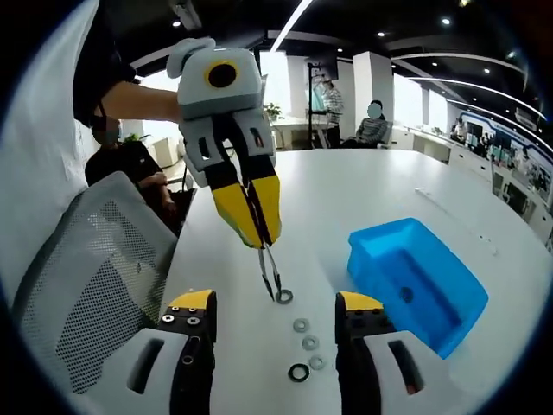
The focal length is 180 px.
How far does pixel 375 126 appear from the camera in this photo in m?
1.941

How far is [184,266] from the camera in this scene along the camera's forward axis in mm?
225

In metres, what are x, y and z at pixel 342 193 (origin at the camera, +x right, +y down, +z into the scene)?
(0.146, -0.041, 0.392)

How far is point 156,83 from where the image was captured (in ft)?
9.219

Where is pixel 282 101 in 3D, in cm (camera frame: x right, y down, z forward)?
(9.5, -243.5, 353.0)

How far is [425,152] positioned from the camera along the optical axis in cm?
221.4

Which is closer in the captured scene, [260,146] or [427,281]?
[260,146]

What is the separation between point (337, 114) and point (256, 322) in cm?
223.1

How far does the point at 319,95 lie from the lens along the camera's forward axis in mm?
1581

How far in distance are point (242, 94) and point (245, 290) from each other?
203 mm

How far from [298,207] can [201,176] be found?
0.789 feet

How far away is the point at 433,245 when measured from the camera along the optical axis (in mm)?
170

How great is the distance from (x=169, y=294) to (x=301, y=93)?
14.319 ft

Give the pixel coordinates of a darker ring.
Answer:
(300, 373)

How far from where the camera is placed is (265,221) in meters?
0.123

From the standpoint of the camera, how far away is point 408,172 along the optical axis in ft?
1.684

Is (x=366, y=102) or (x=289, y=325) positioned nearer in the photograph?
(x=289, y=325)

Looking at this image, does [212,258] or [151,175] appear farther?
[151,175]

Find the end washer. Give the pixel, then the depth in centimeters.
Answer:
(282, 297), 18.5 centimeters
